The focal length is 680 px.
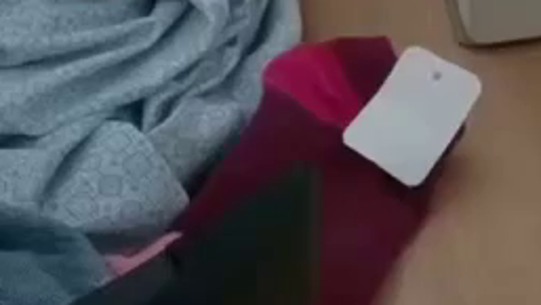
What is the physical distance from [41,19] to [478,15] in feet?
0.590

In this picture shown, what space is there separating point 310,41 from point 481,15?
86mm

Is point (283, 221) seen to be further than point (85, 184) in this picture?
No

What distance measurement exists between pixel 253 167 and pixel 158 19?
7.5 centimetres

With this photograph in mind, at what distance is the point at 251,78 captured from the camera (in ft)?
0.932

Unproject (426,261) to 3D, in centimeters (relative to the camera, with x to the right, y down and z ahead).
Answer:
(5.5, 3.8, 23.9)

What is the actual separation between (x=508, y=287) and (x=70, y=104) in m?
0.166

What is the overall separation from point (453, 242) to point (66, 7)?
17.4cm

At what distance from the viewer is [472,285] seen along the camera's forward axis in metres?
0.229

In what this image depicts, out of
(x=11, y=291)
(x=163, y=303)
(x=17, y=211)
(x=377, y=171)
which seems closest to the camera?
(x=163, y=303)

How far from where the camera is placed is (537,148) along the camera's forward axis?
26.2 centimetres

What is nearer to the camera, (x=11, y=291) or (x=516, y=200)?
(x=11, y=291)

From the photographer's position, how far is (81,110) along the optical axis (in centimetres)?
25.8

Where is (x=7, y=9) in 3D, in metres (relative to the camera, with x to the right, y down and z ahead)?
(-0.100, -0.056, 0.279)

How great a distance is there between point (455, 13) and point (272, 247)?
27.9 cm

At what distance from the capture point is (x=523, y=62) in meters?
0.297

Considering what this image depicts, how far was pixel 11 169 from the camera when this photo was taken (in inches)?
9.13

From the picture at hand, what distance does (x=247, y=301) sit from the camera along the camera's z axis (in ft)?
0.240

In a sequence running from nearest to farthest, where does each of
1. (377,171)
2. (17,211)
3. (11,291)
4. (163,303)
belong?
1. (163,303)
2. (11,291)
3. (17,211)
4. (377,171)

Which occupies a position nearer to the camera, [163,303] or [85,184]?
[163,303]

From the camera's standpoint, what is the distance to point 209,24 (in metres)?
0.277

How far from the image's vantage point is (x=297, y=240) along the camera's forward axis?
9.0 centimetres

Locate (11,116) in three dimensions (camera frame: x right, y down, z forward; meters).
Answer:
(-0.086, -0.013, 0.250)
